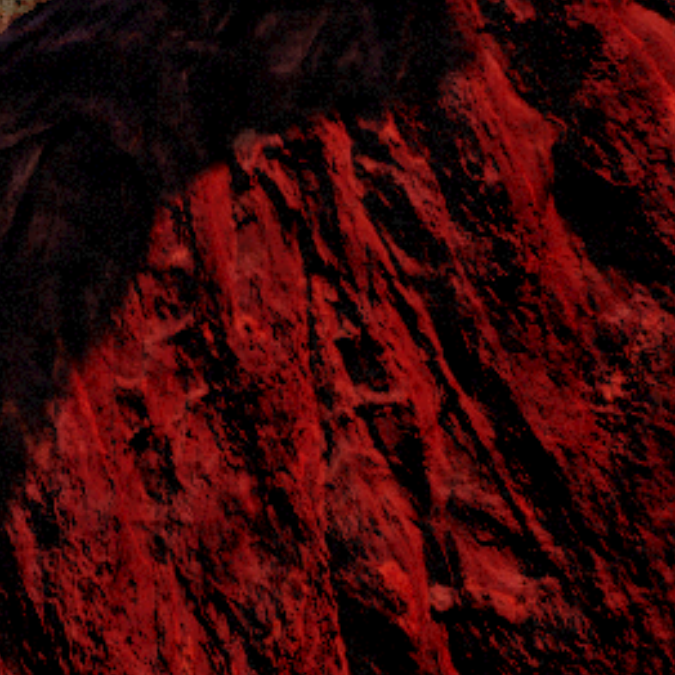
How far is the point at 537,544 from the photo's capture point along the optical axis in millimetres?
1988

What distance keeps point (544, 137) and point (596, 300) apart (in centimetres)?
46

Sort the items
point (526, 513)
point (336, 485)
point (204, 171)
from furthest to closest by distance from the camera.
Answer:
point (204, 171) → point (336, 485) → point (526, 513)

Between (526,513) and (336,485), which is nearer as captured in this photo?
(526,513)

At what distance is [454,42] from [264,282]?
82 cm

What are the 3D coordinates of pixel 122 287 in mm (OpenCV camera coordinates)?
(-689, -150, 2570)

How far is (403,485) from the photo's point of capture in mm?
2122

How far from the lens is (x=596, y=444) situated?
6.68ft

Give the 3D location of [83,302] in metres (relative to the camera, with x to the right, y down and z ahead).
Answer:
(-0.82, -0.10, 2.59)

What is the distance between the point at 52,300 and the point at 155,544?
2.95ft

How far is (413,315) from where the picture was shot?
2.25 meters

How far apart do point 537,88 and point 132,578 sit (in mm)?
1713

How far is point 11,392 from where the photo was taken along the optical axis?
254 cm

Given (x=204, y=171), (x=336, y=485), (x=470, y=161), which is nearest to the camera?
(x=336, y=485)

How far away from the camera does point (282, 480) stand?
7.24ft

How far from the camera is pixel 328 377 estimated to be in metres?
2.25

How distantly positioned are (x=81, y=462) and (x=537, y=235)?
1424 mm

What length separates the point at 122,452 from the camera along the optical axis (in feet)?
7.84

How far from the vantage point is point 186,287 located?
97.9 inches

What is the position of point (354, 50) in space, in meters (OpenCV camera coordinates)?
(0.03, -0.81, 2.55)

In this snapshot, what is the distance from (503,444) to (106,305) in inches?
50.6

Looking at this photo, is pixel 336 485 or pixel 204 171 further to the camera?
pixel 204 171

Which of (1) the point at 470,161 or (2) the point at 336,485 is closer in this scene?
(2) the point at 336,485
